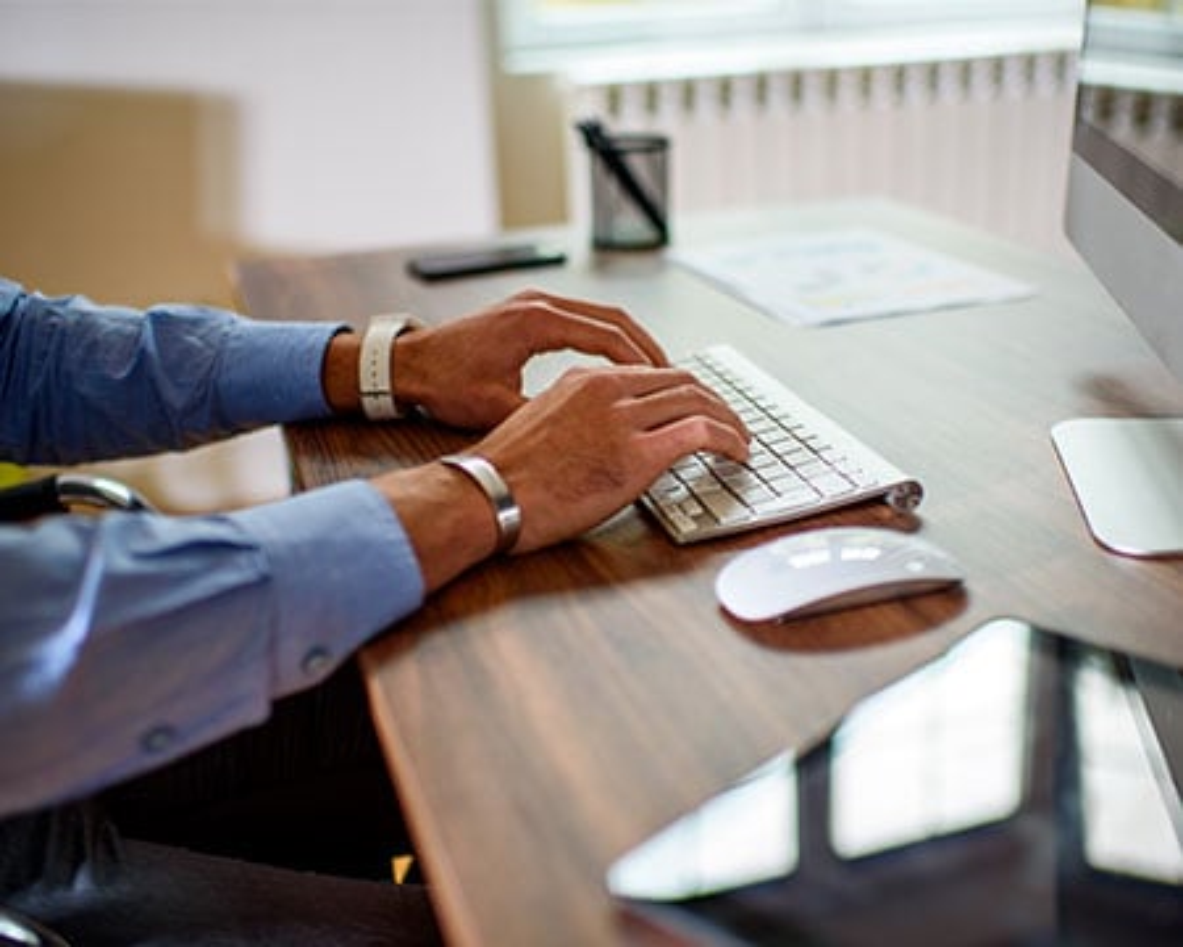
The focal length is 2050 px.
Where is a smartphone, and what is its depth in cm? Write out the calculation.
Pixel: (485, 261)
Opposite edges: (408, 267), (563, 253)
Size in the image = √((563 - 408)² + (267 - 253)²) = 156 px
Physical size ≈ 11.9 cm
Distance = focal length × physical size / size in the image = 2050 × 11.9 / 156 = 156.4 cm
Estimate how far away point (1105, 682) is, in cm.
94.9
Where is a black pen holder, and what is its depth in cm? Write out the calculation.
Pixel: (629, 193)
Opposite edges: (626, 248), (634, 135)
Size in the image = √((634 - 626)² + (248 - 135)²) = 113 px
Physical size ≈ 8.9 cm
Distance = focal length × physical size / size in the image = 2050 × 8.9 / 113 = 161.5 cm
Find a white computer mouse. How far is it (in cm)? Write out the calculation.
Pixel: (832, 572)
Opposite edges: (716, 587), (952, 558)
Size in the image = √((952 - 716)² + (587 - 558)²) = 238 px
Physical size ≈ 11.8 cm
Distance = focal length × physical size / size in the image = 2050 × 11.8 / 238 = 101.6 cm
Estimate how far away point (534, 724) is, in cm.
94.9
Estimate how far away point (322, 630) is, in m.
1.000
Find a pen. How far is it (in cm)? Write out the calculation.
Pixel: (621, 172)
Opposite edges: (584, 122), (669, 235)
Size in the image = √((669 - 584)² + (235 - 122)²) = 141 px
Physical size ≈ 11.0 cm
Distance = focal length × physical size / size in the image = 2050 × 11.0 / 141 = 159.9 cm
